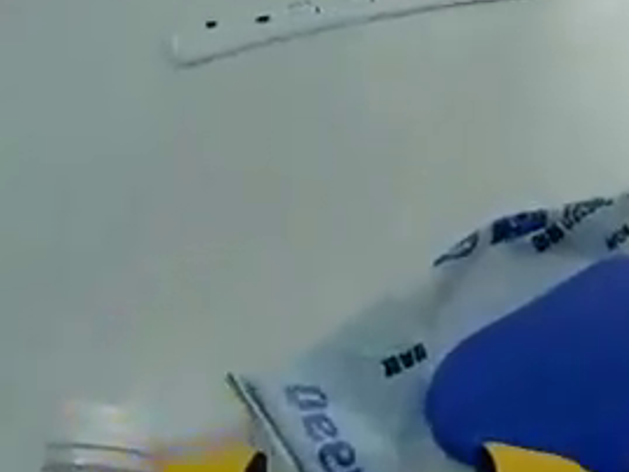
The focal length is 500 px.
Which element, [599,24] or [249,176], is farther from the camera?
[599,24]

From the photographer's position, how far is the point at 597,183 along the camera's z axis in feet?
0.695

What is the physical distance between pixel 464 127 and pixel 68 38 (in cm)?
27.8

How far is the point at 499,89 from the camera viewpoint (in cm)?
25.4

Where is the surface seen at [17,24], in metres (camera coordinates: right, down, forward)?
(-0.255, -0.174, 0.332)

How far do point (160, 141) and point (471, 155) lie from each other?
15.1 centimetres

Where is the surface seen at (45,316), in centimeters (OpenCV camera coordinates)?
(-11.0, 3.2, 17.7)

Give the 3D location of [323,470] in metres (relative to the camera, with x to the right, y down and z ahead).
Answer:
(0.001, 0.063, 0.122)

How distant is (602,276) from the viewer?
0.166 meters

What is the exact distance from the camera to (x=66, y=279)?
0.187m

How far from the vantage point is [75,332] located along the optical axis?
17.3 centimetres

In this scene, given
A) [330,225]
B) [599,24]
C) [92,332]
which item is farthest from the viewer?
[599,24]

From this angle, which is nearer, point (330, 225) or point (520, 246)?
point (520, 246)

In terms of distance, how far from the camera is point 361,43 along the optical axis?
0.280 metres

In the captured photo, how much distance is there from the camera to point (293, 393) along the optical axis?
5.28 inches

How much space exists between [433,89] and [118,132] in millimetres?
169

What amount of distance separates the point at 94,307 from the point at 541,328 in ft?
0.547

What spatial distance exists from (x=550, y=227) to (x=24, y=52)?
35.8cm

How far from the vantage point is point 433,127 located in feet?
0.770

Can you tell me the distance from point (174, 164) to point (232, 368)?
104mm

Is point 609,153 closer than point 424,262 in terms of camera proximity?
No

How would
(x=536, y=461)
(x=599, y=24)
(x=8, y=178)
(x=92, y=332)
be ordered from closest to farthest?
(x=536, y=461) < (x=92, y=332) < (x=8, y=178) < (x=599, y=24)

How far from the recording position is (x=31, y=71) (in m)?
0.283
